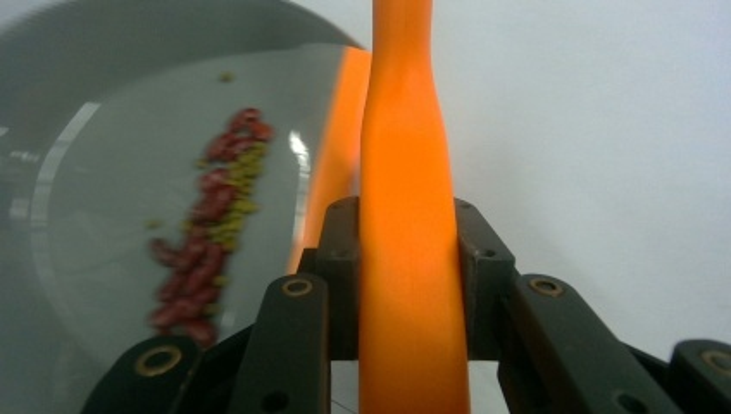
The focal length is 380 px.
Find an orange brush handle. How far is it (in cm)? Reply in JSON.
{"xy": [412, 356], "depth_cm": 7.3}
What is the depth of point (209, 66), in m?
0.184
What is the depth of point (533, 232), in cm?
15.4
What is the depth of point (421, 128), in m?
0.096
